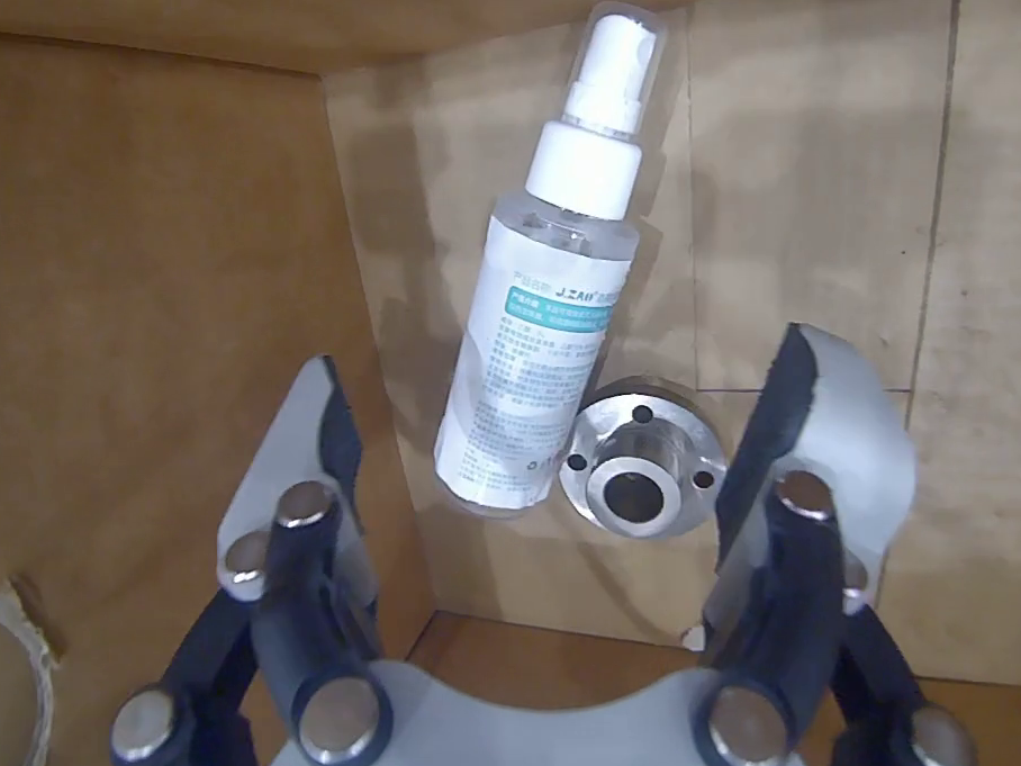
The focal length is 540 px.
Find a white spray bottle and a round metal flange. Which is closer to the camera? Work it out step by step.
White spray bottle: at (559, 253), depth ≈ 12.9 cm
Round metal flange: at (644, 468), depth ≈ 15.8 cm
Comparison: 12.9 < 15.8
Closer to the camera: white spray bottle
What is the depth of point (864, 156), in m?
0.132
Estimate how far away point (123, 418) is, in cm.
11.4
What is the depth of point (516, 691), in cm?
19.3
